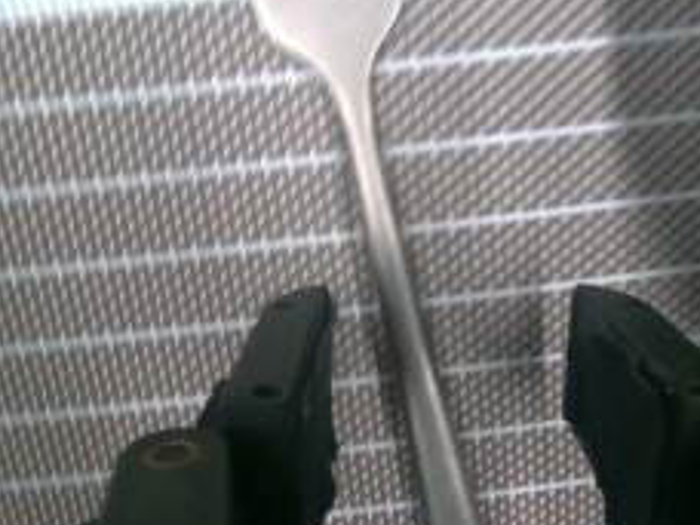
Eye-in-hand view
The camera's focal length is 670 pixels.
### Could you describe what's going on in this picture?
A silvery metal utensil lies on a woven, striped grey-brown surface, with its head cut off by the top of the frame. Two dark gripper fingers reach in from the bottom, one on either side of the handle. The picture is a little blurry, and there's a shadow toward the upper right.

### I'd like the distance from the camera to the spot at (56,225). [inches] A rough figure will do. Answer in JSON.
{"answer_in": 4}

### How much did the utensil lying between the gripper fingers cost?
I can't tell its price from a photo.

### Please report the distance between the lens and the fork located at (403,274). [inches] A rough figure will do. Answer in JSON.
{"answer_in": 4}

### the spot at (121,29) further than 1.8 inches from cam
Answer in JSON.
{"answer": true}

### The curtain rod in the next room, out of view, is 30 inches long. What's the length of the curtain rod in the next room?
30 inches.

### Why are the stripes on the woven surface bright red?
They aren't red; they're whitish.

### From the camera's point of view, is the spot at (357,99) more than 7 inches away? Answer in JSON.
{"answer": false}

